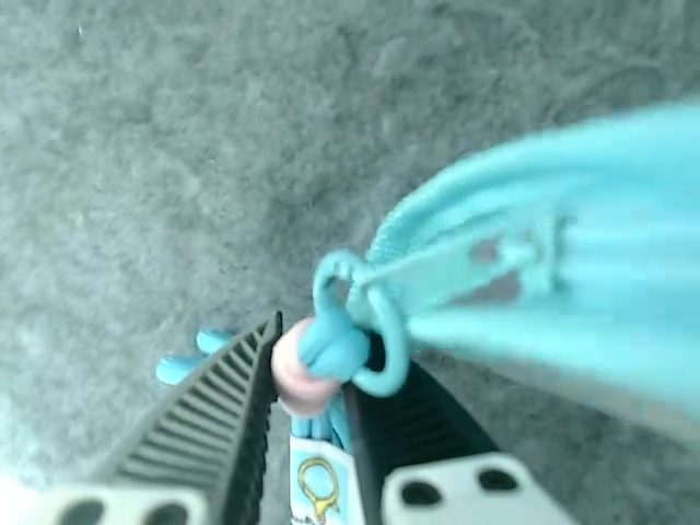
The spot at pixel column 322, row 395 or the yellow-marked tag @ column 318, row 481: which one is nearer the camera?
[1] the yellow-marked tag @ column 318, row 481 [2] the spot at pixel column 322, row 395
2
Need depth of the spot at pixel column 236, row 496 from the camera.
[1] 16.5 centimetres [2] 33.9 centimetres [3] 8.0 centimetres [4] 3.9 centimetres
3
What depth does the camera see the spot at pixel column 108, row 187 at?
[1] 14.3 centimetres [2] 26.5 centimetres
1
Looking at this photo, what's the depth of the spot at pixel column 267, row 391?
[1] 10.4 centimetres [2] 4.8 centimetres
1
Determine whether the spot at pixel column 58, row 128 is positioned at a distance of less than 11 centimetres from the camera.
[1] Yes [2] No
2
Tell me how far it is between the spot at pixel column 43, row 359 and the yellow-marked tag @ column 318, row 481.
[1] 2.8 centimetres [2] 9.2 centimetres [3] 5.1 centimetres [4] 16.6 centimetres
2
